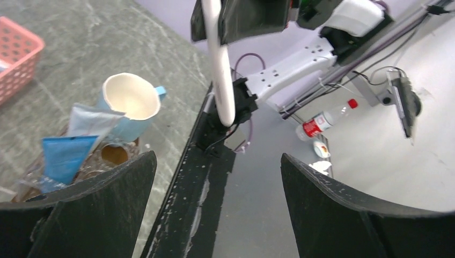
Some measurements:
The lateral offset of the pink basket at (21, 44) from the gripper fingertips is 12.4 in to the left.
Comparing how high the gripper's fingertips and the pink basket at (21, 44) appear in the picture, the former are lower.
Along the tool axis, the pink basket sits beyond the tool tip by 9.5 in.
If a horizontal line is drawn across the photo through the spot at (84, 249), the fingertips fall above it.
